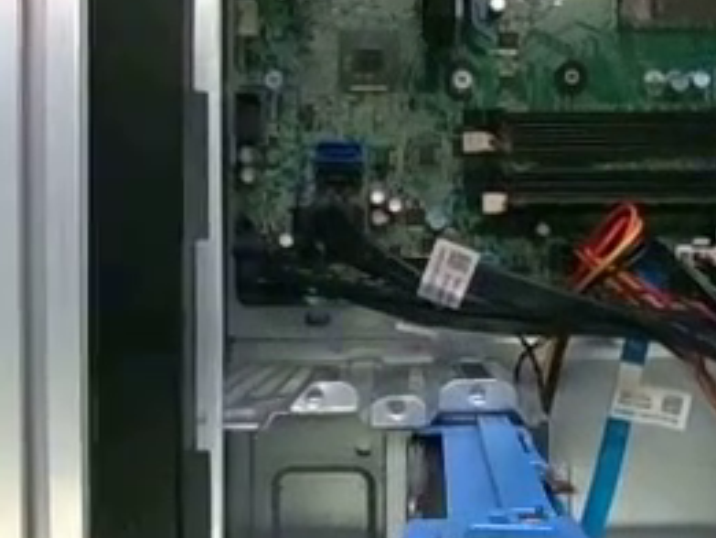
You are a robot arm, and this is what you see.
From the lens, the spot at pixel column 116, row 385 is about 230mm away.
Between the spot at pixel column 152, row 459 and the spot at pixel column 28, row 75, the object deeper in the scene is the spot at pixel column 28, row 75.
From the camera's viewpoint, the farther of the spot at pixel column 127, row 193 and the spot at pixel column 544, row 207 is the spot at pixel column 544, row 207.
